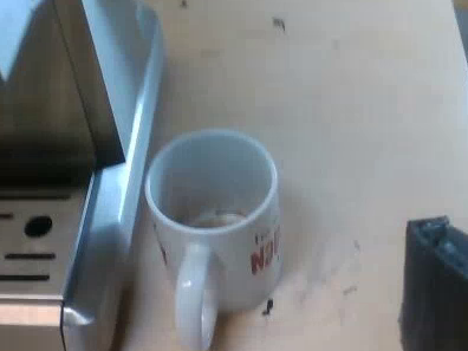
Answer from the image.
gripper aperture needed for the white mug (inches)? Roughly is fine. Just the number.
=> 3
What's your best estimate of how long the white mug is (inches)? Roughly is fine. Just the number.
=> 5
